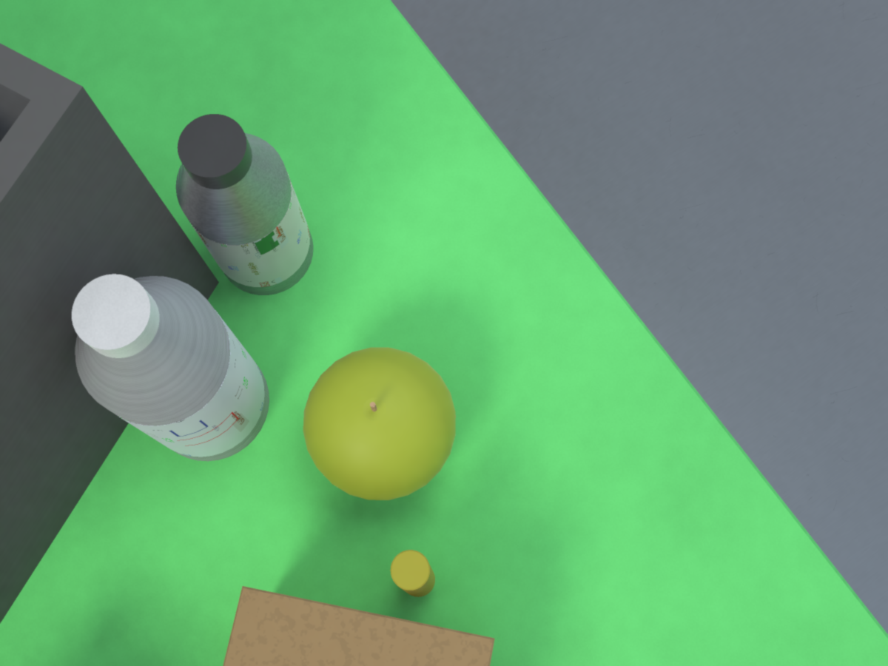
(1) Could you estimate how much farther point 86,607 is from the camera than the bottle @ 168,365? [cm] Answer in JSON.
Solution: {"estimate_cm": 10.9}
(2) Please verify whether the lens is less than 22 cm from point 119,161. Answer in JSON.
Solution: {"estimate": false}
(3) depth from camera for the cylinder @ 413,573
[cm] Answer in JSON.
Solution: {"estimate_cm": 46.5}
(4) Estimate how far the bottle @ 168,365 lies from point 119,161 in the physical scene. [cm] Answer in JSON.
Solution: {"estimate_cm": 8.3}
